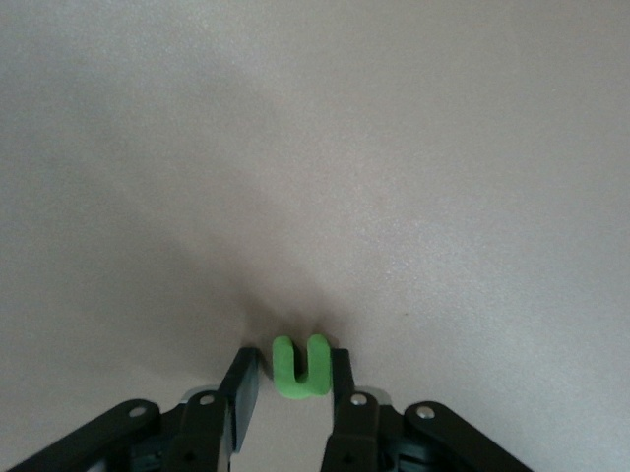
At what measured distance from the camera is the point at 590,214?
0.164 m

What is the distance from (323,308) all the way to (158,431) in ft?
0.237

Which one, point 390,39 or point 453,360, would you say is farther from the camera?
point 453,360

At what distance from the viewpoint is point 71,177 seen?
0.447ft

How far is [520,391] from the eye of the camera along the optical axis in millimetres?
173

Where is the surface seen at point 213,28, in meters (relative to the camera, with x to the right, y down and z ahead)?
(-0.037, -0.075, 0.134)

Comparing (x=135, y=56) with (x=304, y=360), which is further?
(x=304, y=360)

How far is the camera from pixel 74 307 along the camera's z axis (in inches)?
5.64

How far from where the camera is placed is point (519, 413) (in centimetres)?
17.5

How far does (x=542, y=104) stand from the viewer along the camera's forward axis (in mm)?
153

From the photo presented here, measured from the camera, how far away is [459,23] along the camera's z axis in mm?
144

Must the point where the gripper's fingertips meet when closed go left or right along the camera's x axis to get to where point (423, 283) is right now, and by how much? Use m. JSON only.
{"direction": "right", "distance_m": 0.054}

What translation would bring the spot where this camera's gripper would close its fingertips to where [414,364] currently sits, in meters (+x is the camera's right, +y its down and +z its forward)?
(0.052, -0.009, 0.000)

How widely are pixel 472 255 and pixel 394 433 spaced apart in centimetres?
8.3

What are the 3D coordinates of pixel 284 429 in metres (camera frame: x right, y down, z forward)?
(-0.014, 0.081, 0.162)

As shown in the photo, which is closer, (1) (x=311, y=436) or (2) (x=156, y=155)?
(2) (x=156, y=155)

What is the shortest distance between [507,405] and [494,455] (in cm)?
9.6

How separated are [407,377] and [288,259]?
7.4 cm

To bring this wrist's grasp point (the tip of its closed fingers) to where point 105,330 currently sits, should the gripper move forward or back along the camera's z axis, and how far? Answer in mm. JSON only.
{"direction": "back", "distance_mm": 18}

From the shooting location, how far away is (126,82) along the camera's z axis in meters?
0.134

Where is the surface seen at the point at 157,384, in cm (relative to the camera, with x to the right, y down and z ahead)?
(-6.4, 5.8, 15.2)

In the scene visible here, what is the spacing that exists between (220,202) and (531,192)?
0.127 m

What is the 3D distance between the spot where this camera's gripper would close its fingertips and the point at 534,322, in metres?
0.109

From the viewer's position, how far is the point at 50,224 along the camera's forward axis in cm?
13.8

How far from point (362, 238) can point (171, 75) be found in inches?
3.65
